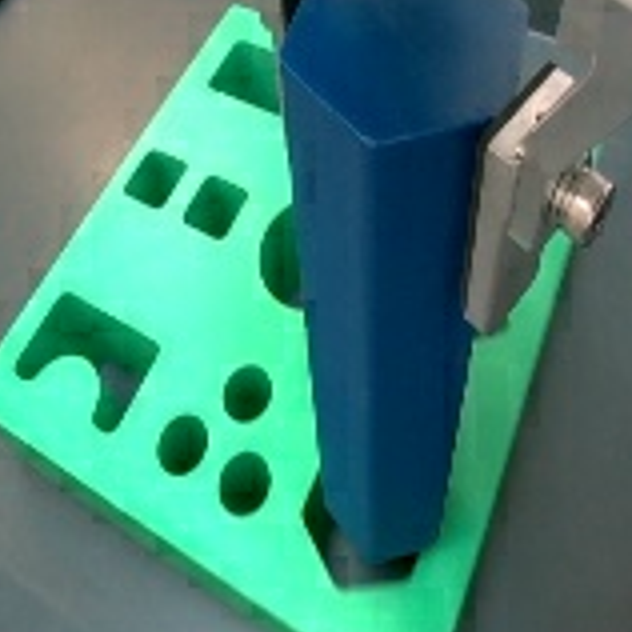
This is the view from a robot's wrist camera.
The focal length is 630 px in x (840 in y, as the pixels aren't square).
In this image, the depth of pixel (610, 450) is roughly 29.0 cm.
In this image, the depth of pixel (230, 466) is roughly 26.3 cm.
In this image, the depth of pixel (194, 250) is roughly 31.3 cm.
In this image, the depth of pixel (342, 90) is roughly 12.0 cm.
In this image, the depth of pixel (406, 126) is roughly 11.5 cm.
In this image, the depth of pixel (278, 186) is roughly 32.3 cm.
